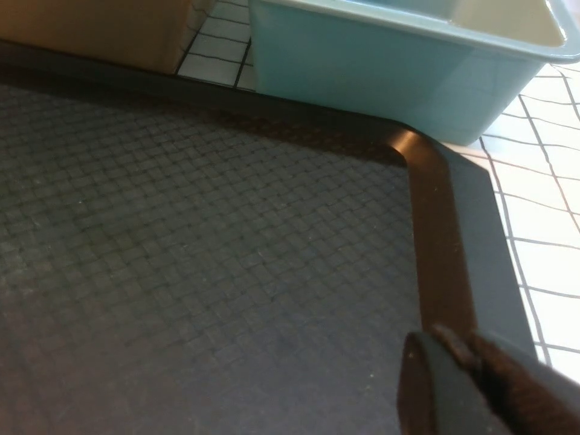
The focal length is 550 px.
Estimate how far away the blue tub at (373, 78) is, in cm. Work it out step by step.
Physical size ≈ 17.1 cm
Edge pixels: (256, 72), (537, 72)
Size in the image = 537 − 256 = 281 px
Depth = focal length × physical size ÷ size in the image = 550 × 17.1 ÷ 281 = 33.5 cm
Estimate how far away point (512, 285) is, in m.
0.259
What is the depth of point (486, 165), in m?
0.371
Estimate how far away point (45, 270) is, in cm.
26.2
